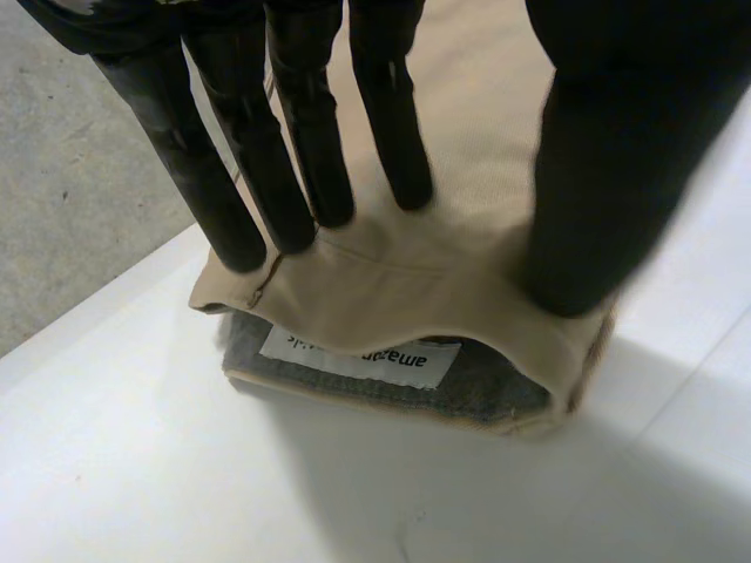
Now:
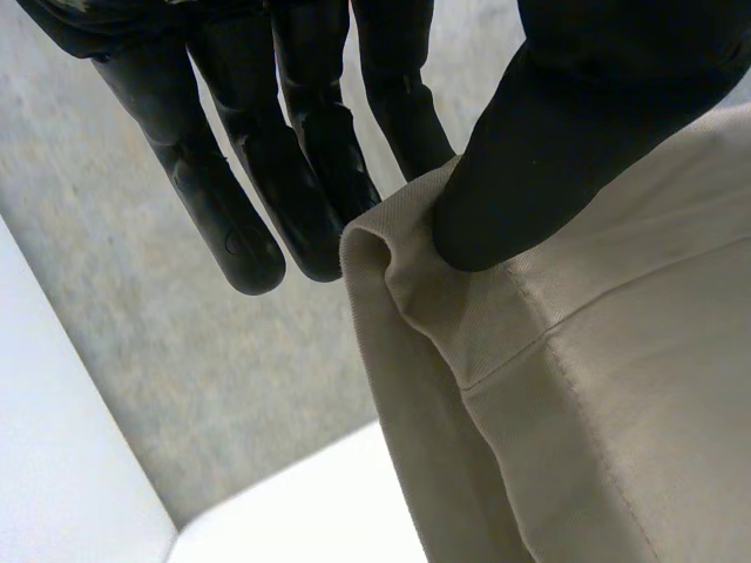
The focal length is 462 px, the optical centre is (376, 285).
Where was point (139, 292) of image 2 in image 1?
out of view
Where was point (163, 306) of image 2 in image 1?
out of view
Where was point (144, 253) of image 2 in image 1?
out of view
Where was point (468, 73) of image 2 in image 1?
out of view
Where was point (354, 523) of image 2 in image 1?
[81, 403]
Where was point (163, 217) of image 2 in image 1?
out of view
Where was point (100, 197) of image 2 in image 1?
out of view
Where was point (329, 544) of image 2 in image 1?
[31, 449]
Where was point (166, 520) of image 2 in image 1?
out of view
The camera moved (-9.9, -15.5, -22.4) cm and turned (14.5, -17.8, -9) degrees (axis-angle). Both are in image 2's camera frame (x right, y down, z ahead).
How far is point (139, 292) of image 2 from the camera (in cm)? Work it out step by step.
Match in image 1: out of view, so can't triangulate
Depth: about 74.0 cm
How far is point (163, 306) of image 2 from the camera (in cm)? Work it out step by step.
Match in image 1: out of view, so can't triangulate
Depth: about 74.7 cm
